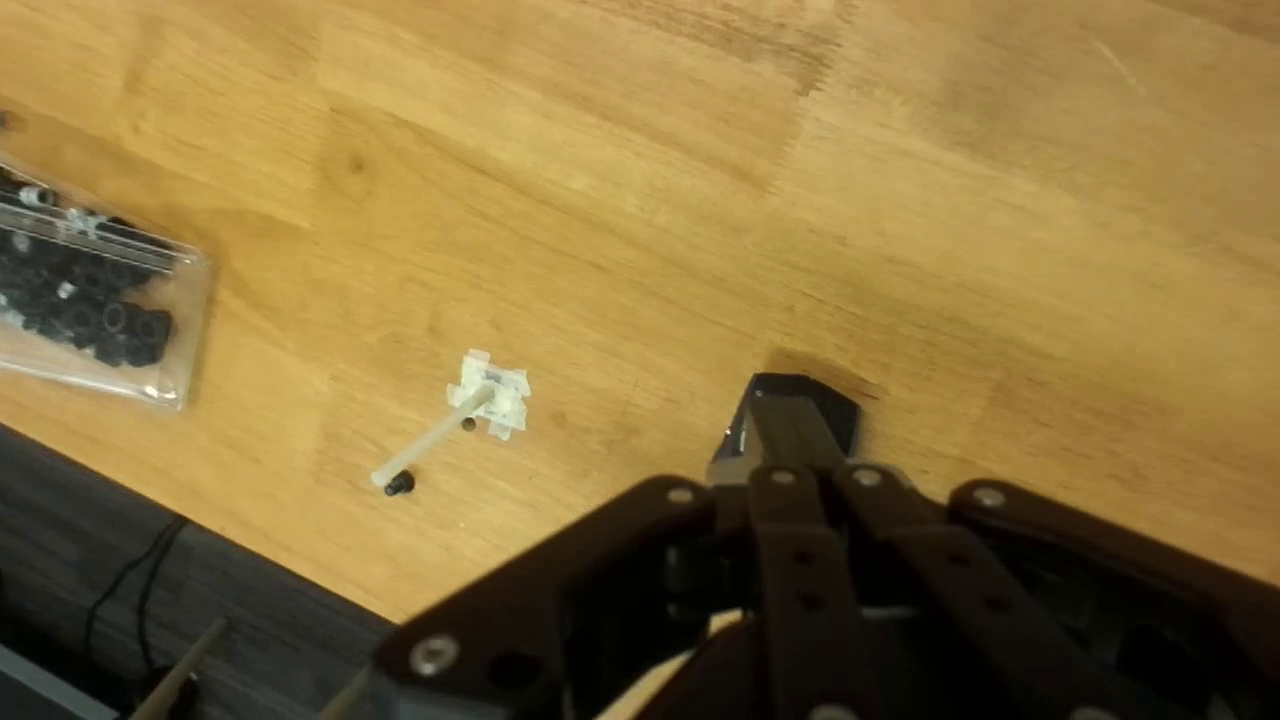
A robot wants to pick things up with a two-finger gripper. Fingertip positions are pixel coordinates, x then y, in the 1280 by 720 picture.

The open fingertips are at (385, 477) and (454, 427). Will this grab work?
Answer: Yes

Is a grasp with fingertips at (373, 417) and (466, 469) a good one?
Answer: Yes

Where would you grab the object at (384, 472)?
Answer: [[395, 428], [444, 459]]

